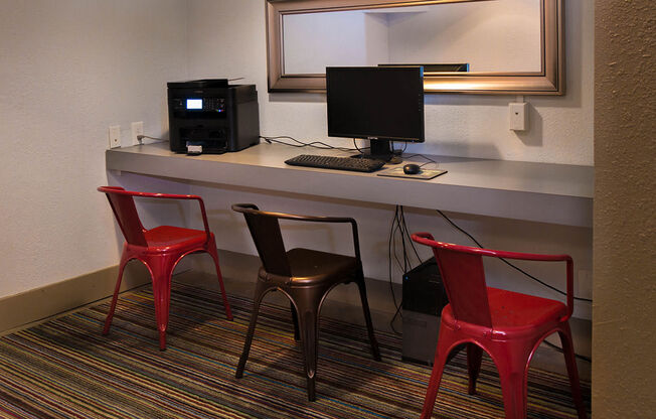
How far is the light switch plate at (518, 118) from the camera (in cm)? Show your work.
Edges: (518, 102), (518, 132)
Real size ~ 12.3 cm
Size in the image = 132 - 102 = 30 px
Focal length ~ 690 px
Depth = focal length * real size / size in the image = 690 * 12.3 / 30 = 282.9 cm
